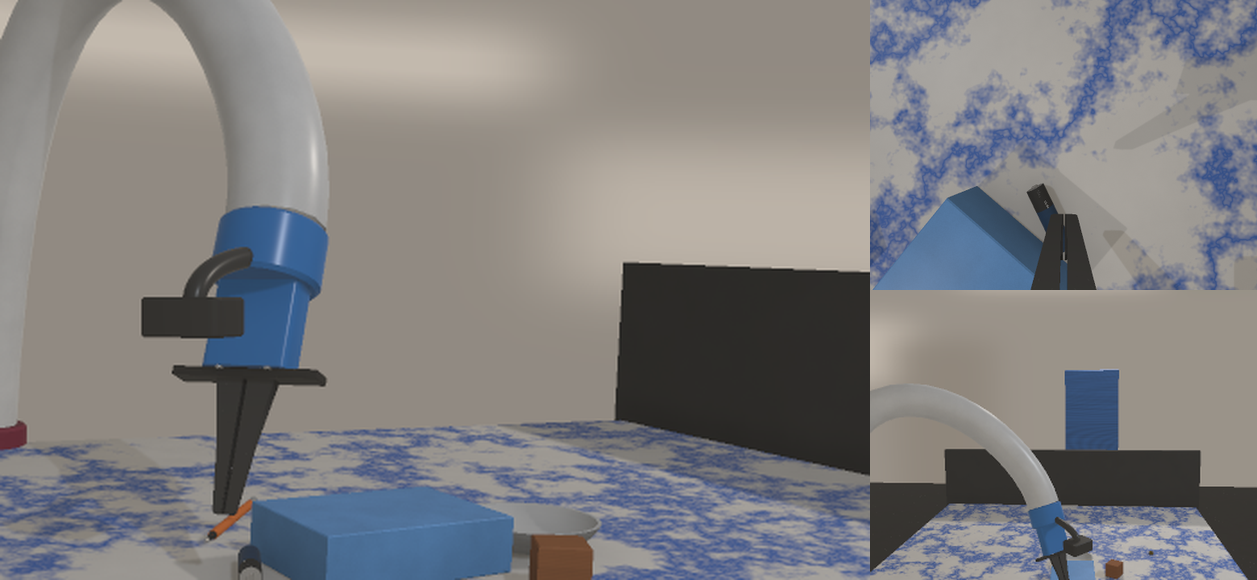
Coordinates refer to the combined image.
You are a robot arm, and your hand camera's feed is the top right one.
Relative to my fingertips, how far to the side is the battery in cm?
1.5 cm left
Question for the scene: gripper goes 6 cm ahead in its facing direction — is the battery still beyond it?
Options: No | Yes
No
